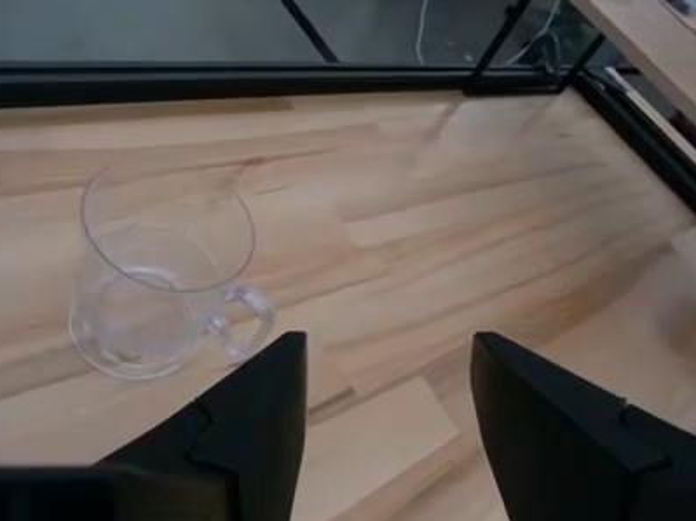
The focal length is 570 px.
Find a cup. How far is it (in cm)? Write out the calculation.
Pixel: (168, 229)
Edge pixels: (77, 281), (254, 248)
Size in the image = sqrt((254 - 77)**2 + (281 - 248)**2) = 180 px
Actual size ~ 10.4 cm
Depth = focal length * actual size / size in the image = 570 * 10.4 / 180 = 32.9 cm
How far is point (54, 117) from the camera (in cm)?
35.0
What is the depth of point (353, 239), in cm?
40.1
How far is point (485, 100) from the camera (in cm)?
62.5
